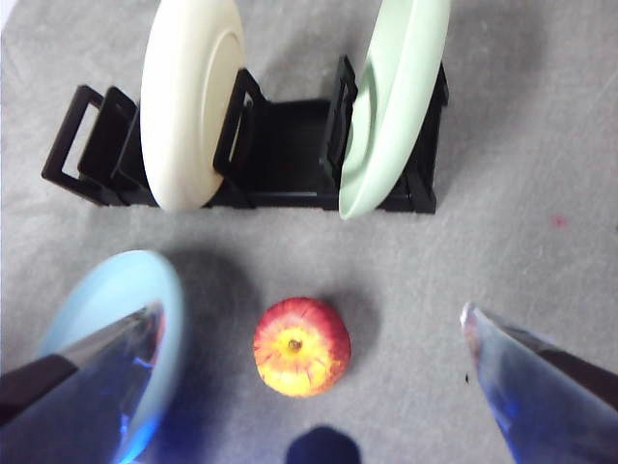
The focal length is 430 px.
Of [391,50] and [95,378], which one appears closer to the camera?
[95,378]

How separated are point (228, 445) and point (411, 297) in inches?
7.63

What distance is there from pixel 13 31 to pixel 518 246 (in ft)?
3.102

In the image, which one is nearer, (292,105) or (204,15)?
(204,15)

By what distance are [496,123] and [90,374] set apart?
1.192 feet

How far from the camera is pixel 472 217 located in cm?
34.9

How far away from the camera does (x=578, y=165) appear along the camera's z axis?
0.331m

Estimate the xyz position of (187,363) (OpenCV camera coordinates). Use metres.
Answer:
(-0.118, 0.122, 0.401)

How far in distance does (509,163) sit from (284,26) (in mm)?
316

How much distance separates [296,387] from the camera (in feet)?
0.978

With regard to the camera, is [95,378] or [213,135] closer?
[95,378]

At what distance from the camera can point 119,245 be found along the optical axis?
0.494 meters

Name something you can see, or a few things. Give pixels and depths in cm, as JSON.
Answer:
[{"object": "apple", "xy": [301, 345], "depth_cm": 30.7}, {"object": "rack", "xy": [280, 156], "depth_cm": 44.2}, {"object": "blue plate", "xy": [114, 288], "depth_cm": 45.0}]

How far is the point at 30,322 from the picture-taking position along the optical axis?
50.5 cm

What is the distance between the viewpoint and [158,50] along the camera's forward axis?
0.276 meters

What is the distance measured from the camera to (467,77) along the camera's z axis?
15.57 inches

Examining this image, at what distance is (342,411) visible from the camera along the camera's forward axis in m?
0.337

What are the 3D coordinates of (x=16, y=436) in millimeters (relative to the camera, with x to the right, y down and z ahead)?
(-45, 31, 65)
